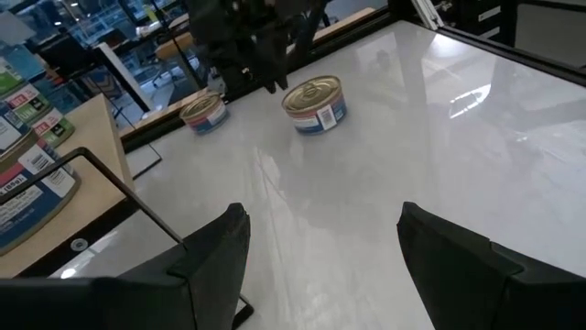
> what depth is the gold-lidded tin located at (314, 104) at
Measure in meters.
Approx. 0.378 m
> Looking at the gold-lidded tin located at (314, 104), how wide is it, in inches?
Approx. 2.9 in
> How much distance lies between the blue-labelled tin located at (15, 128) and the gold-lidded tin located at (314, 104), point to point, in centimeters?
Approx. 28.5 cm
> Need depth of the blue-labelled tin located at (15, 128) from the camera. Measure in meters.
Approx. 0.175 m
